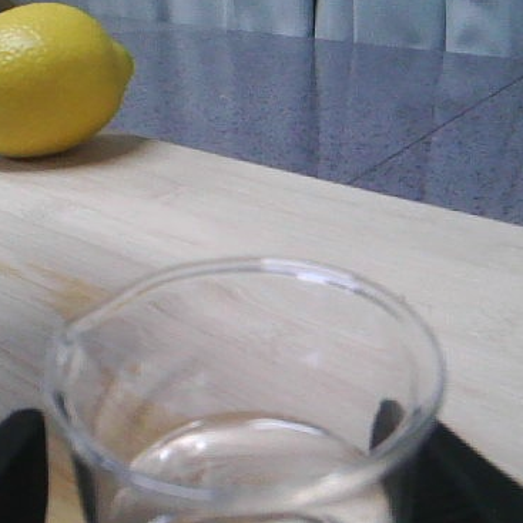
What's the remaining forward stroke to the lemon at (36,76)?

205 mm along the approach axis.

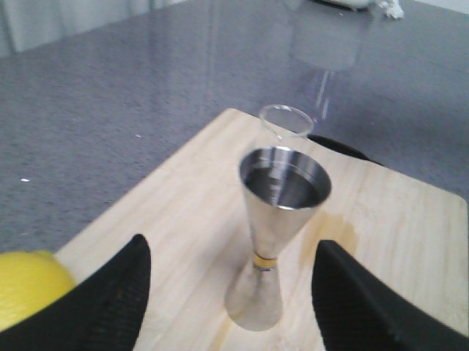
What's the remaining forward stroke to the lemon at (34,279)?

53 mm along the approach axis.

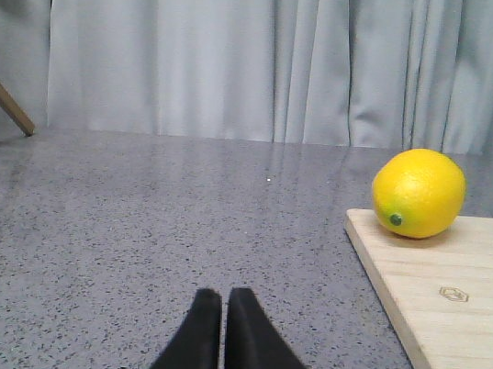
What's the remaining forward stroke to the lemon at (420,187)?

216 mm along the approach axis.

